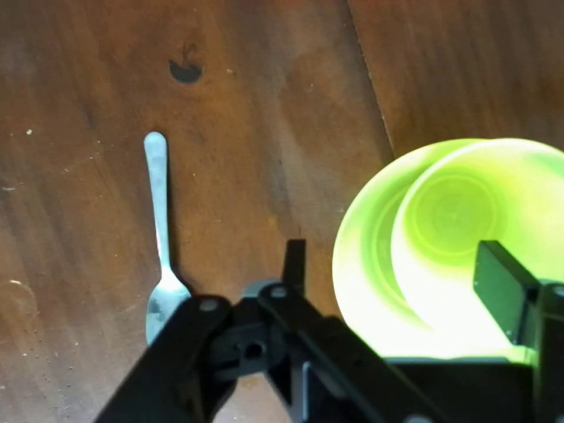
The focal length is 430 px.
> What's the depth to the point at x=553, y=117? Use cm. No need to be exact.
That's 22cm.
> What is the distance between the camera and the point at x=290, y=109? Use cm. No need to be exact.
It's 24cm away.
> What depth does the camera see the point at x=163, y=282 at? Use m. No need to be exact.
Depth: 0.27m.
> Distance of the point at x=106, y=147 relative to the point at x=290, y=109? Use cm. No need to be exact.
~11cm
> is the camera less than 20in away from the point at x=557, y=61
Yes
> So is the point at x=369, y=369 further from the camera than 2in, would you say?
Yes
